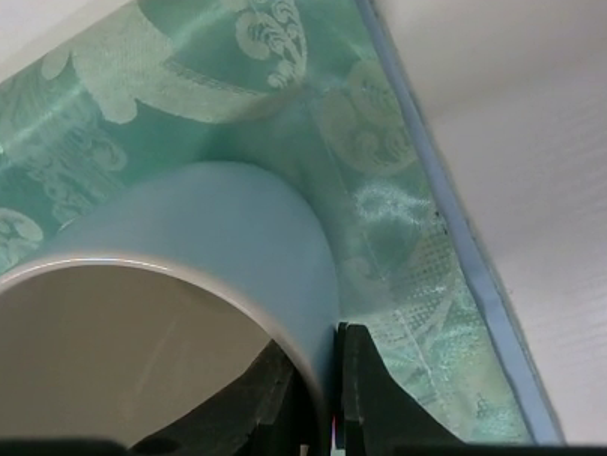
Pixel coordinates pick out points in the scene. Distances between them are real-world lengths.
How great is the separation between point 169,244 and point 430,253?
0.363 feet

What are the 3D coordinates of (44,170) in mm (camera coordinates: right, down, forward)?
(-94, -20, 222)

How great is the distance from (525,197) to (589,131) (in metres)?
0.029

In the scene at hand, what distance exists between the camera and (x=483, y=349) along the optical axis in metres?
0.211

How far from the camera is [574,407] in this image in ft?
0.694

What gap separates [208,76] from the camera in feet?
0.657

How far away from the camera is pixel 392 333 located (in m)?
0.216

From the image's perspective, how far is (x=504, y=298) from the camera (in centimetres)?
20.5

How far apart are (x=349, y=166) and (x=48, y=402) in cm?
11.4

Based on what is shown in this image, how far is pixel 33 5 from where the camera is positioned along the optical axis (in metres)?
0.209

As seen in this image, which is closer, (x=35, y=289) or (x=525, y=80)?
(x=35, y=289)

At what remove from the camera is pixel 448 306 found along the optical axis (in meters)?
0.209

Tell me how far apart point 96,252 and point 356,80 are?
0.108 m

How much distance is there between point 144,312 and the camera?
0.181 meters

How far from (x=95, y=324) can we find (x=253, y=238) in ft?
0.191

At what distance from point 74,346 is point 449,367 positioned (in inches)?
5.13

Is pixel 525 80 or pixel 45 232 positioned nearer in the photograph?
pixel 525 80

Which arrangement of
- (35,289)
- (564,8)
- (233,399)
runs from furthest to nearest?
(564,8) > (35,289) > (233,399)

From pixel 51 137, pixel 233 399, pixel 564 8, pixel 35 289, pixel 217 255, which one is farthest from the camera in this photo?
pixel 51 137

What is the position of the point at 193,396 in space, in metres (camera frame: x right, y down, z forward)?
(-0.033, 0.051, 0.179)

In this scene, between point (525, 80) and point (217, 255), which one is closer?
point (217, 255)

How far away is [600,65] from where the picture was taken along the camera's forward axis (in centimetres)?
17.6

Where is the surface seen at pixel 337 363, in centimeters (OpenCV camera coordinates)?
(0.8, 3.0, 13.1)
